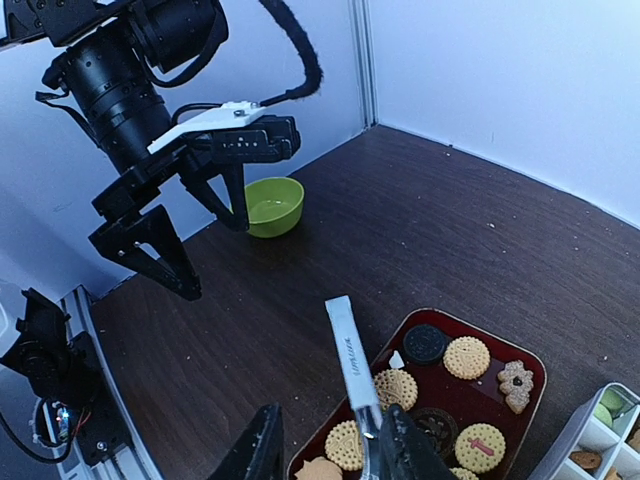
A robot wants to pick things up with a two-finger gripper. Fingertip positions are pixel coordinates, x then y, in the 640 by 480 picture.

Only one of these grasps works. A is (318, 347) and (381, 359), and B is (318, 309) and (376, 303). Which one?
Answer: A

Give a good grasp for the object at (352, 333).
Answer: [[329, 360], [371, 351]]

